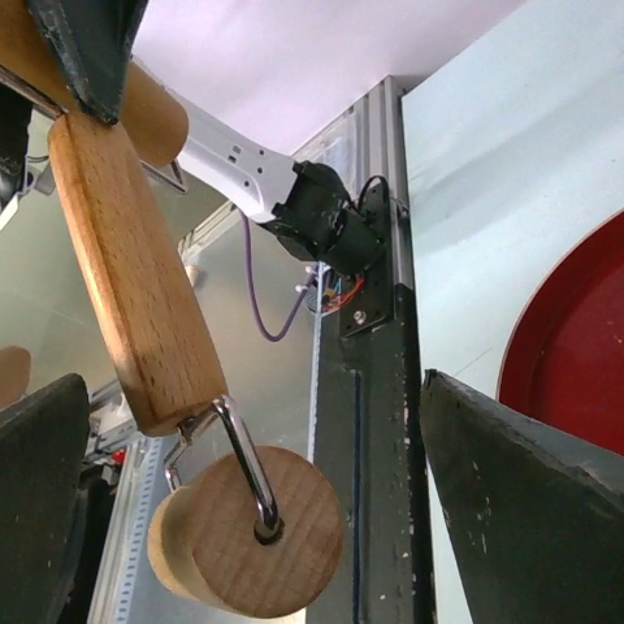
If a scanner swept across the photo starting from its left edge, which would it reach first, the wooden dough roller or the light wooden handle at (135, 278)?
the light wooden handle
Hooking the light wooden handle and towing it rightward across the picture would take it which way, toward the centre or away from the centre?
toward the centre
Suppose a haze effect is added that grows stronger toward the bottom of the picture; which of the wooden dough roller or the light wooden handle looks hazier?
the wooden dough roller
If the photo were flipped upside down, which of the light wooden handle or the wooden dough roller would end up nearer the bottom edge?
the light wooden handle
